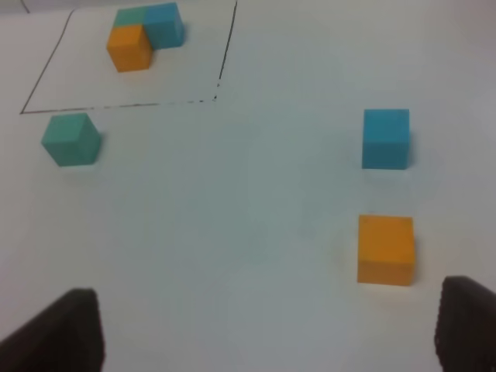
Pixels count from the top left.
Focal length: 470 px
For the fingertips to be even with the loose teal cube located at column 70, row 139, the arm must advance 36 cm.
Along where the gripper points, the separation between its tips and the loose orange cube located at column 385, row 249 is 21 cm.
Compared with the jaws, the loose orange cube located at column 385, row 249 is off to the right.
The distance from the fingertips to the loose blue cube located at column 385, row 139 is 33 cm.
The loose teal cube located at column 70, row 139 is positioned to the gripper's left.
